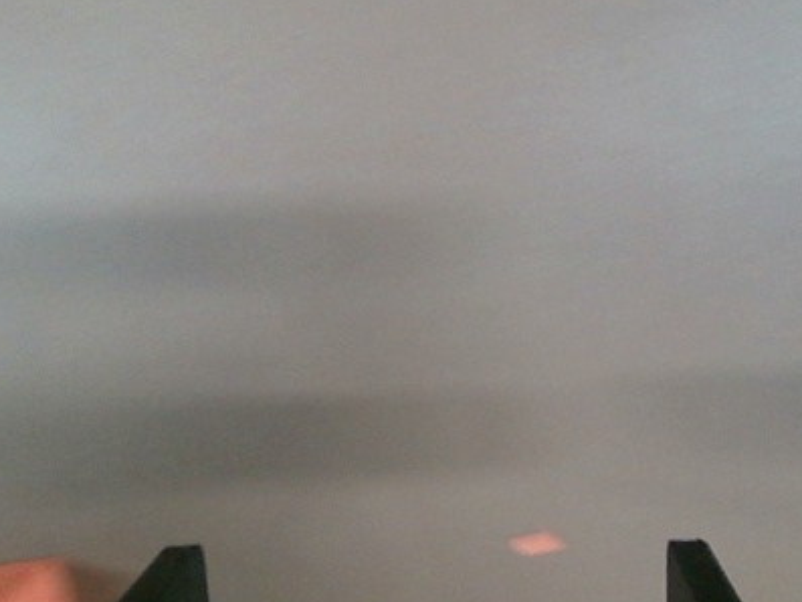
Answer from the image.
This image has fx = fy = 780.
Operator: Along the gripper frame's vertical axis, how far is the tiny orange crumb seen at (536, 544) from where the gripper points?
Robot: down 73 millimetres
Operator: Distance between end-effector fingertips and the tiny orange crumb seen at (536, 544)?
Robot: 174 millimetres
